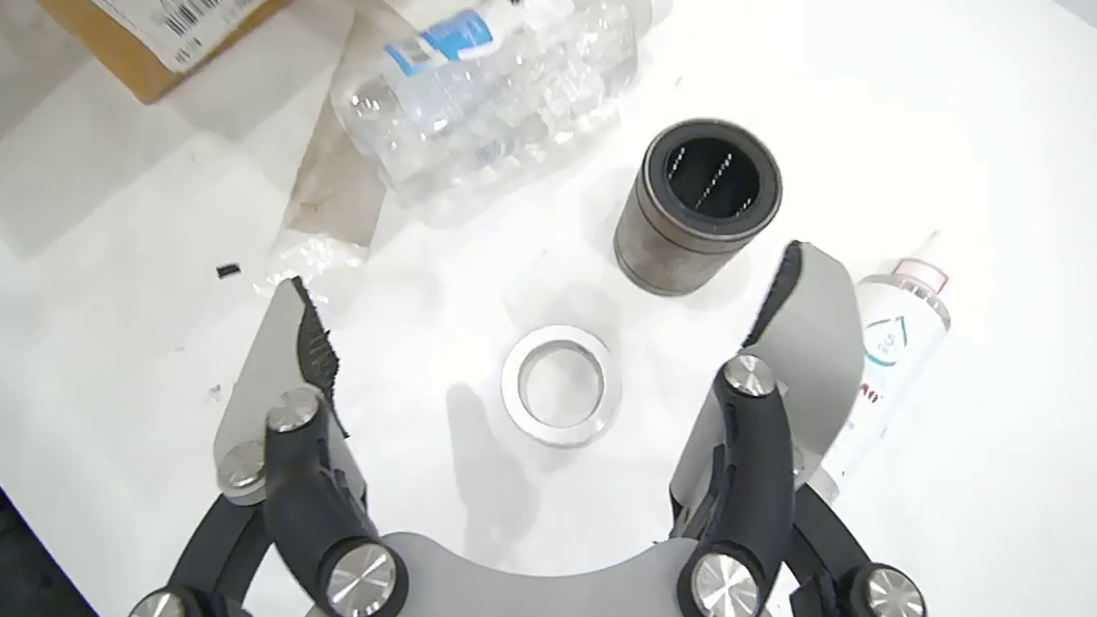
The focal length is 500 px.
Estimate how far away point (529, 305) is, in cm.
23.7
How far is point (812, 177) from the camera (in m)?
0.26
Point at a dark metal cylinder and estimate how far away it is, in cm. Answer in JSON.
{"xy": [707, 191], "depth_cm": 20.7}
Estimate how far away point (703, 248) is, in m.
0.18
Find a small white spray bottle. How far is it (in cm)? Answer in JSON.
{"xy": [905, 317], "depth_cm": 19.5}
